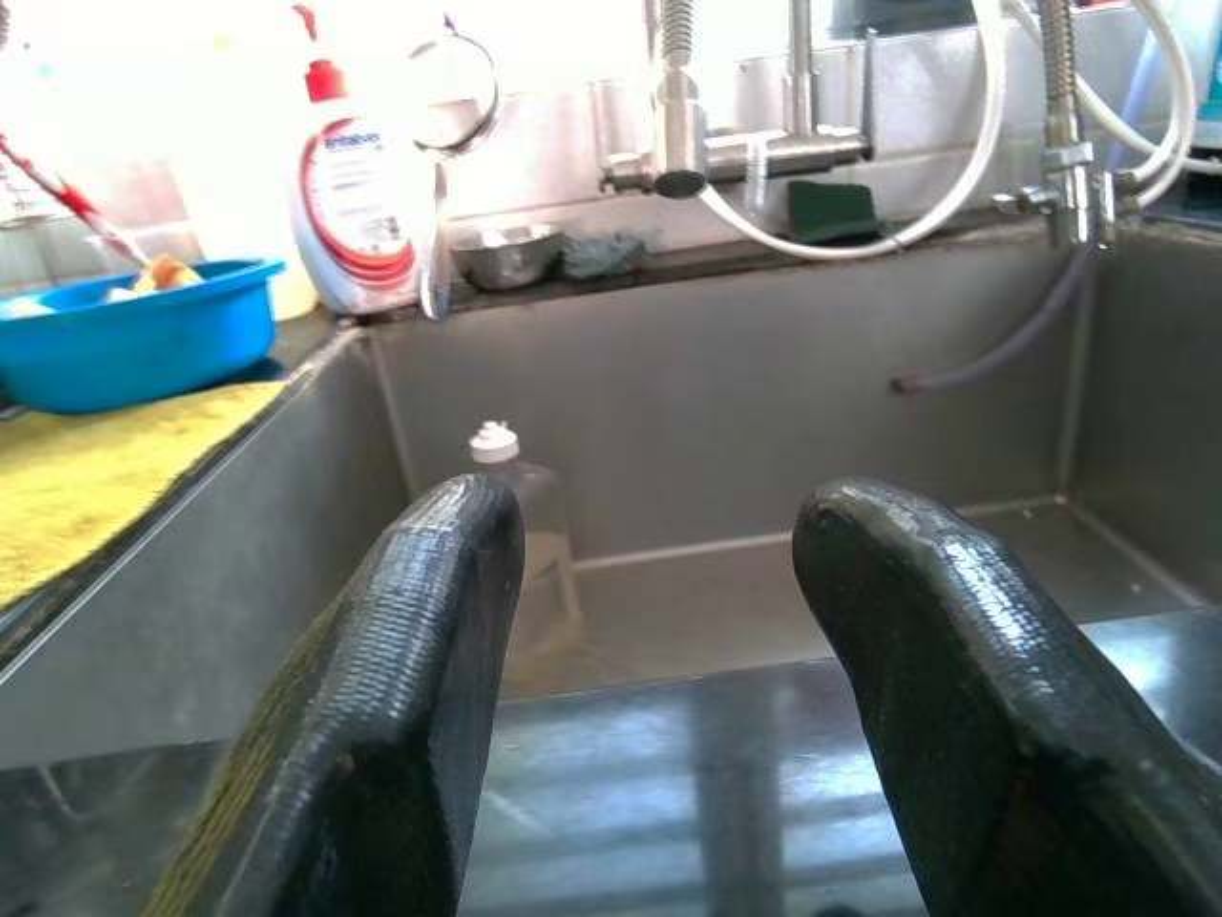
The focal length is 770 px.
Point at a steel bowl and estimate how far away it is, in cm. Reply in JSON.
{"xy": [499, 258], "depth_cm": 52.1}
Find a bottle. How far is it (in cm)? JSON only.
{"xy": [545, 631], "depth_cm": 51.7}
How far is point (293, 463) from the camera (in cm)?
38.7
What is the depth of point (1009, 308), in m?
0.542
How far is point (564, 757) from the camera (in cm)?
11.9
